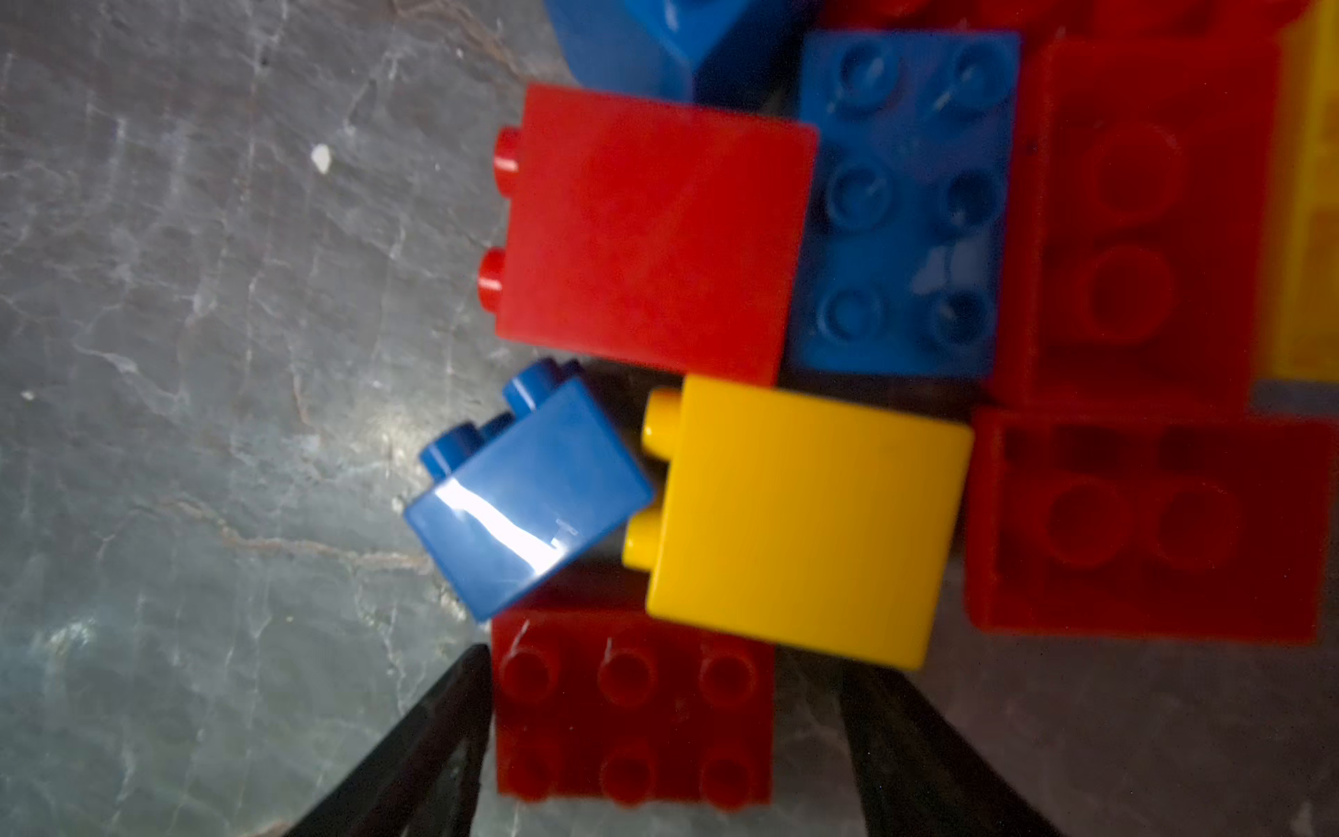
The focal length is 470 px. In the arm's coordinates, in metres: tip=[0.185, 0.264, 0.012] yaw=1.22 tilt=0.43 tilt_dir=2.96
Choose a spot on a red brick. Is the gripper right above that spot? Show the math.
Red brick: at (629, 713)
Going straight down, the gripper lands at: (664, 678)
Offset right in the picture ≈ -0.005 m
Offset up in the picture ≈ 0.004 m
Picture right, in the arm's axes = (cos(yaw), sin(yaw)) = (cos(1.22), sin(1.22)) = (0.344, 0.939)
Picture up, in the arm's axes = (-sin(yaw), cos(yaw)) = (-0.939, 0.344)
Move = offset right × picture right + offset up × picture up = -0.005 × (0.344, 0.939) + 0.004 × (-0.939, 0.344) = (-0.005, -0.003) m
Goal = tip + move = (0.185, 0.264) + (-0.005, -0.003) = (0.180, 0.261) m
Length of the move = √((-0.005)² + (-0.003)²) = 0.006 m
Lined up (within 0.02 m)? 0.006 < 0.02, so yes
